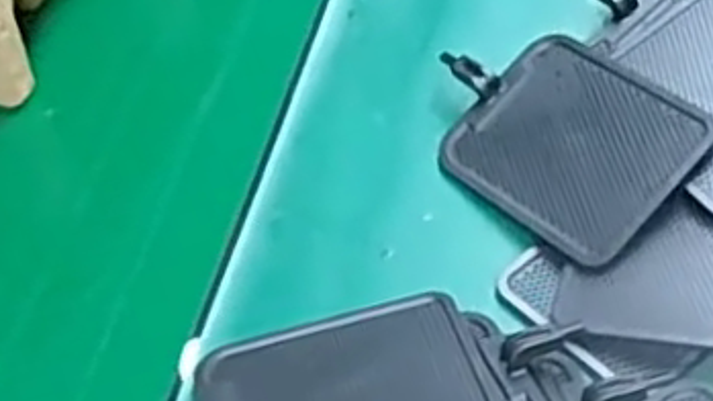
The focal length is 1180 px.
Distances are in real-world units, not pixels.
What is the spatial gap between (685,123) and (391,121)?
0.13 metres

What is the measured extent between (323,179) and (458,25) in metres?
0.11

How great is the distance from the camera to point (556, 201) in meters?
0.47

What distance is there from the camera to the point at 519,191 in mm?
481

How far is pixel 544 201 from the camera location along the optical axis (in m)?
0.47

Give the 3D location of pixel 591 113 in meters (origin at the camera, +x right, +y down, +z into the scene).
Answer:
(0.097, -0.036, 0.486)

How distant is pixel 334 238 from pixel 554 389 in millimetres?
121

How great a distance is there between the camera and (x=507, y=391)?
0.41 m

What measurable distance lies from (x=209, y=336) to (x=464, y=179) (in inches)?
4.83

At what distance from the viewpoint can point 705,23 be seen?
499 mm

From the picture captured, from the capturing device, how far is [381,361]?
0.43 m

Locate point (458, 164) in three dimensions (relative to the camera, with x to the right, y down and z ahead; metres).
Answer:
(0.043, -0.015, 0.497)

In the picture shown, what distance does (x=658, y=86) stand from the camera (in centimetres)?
47.9

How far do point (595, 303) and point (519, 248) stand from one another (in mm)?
42

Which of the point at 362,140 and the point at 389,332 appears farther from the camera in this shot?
the point at 362,140

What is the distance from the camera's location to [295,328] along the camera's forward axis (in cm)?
44.8

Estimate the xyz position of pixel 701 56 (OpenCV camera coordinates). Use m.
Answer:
(0.145, -0.061, 0.490)

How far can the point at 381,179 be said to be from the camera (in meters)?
0.50

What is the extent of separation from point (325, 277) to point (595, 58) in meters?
0.15

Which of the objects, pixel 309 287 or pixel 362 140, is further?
pixel 362 140
